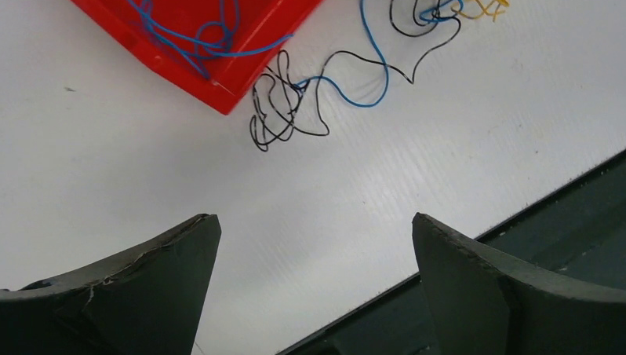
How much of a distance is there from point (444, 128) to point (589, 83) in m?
0.133

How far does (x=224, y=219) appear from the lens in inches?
10.98

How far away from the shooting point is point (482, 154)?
0.286 m

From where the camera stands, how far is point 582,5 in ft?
0.880

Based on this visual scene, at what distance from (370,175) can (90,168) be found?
222mm

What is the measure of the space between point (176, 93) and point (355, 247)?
19.2 cm

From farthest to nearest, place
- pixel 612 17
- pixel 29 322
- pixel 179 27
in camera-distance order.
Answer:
pixel 612 17
pixel 179 27
pixel 29 322

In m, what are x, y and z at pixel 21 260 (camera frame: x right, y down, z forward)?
(-0.237, 0.067, 0.272)

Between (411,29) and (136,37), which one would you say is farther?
(411,29)

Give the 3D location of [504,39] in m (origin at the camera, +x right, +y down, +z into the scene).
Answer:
(0.154, -0.111, 0.269)

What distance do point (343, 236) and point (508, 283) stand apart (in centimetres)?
21.9

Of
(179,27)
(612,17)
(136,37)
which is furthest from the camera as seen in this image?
(612,17)

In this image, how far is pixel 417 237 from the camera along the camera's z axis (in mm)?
139

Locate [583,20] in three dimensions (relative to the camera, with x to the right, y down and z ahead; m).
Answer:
(0.221, -0.128, 0.271)

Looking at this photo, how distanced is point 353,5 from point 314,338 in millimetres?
284

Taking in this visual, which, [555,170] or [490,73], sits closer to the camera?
[490,73]

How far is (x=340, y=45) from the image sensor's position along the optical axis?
0.260 m

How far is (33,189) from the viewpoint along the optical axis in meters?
0.262

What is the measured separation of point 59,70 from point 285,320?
26.8 cm

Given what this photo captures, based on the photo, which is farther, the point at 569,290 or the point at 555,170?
the point at 555,170

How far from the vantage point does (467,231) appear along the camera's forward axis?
0.300 metres

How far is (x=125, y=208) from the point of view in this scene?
0.887ft

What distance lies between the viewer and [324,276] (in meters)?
0.297
